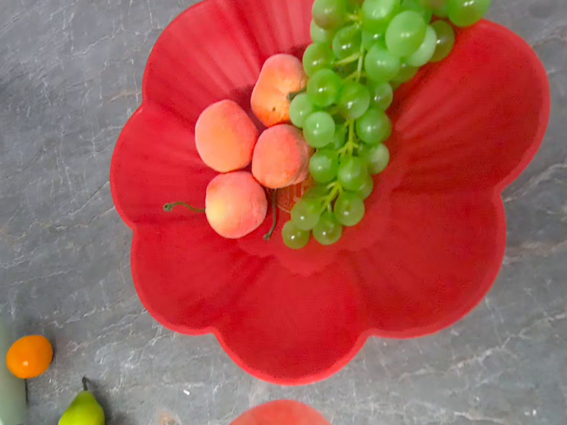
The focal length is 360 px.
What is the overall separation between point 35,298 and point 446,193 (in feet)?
1.144

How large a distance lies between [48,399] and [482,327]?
0.337 meters

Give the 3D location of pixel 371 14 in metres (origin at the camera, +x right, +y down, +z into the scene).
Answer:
(0.043, -0.088, 0.191)

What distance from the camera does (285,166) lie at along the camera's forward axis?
230 millimetres

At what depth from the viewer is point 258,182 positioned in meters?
0.245

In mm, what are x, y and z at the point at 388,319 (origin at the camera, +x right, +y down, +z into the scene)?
(52, 51, 180)

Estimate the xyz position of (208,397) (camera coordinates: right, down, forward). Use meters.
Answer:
(-0.054, 0.124, 0.246)

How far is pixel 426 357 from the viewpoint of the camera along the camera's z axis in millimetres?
211

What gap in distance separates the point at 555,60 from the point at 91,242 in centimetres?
35.8

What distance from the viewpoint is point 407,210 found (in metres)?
0.228

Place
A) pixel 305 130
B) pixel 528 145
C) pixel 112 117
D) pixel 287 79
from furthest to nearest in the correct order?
pixel 112 117, pixel 287 79, pixel 305 130, pixel 528 145

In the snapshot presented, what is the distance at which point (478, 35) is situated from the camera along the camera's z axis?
20.1cm

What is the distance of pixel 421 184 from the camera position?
228mm

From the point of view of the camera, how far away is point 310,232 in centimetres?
24.8

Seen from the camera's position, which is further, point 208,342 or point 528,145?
point 208,342

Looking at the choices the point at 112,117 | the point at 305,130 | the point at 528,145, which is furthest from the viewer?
the point at 112,117

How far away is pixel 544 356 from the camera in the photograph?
0.194 metres

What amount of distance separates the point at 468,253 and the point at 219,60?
8.31 inches

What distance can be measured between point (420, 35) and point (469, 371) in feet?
0.549

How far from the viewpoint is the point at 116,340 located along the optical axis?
11.11 inches

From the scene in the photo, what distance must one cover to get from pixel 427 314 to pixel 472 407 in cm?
7.0

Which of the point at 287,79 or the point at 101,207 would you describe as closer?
the point at 287,79

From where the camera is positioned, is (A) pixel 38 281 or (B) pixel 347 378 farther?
(A) pixel 38 281
